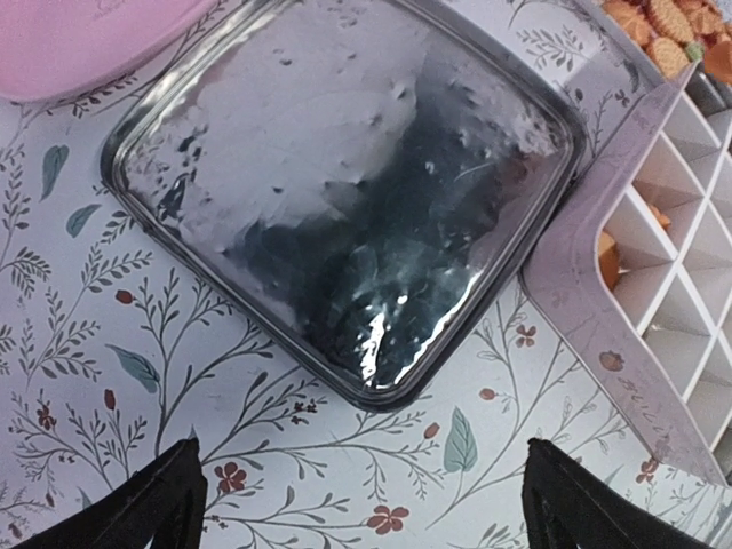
- In the photo, is the tin lid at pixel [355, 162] further right or further left than the pink plate at pixel [62, 46]?
= right
- The tin lid won't move. To reach it, does the pink plate at pixel [62, 46] go up or down in the image?
= down
- Is 57 mm of forward travel too little to carry the fingertips to the point where they line up with the pink plate at pixel [62, 46]? Answer yes or no.
= Yes.
- Hey, if I nudge the gripper 90 mm forward, are the fingertips going to end up past the tin lid? Answer yes or no.
= No.
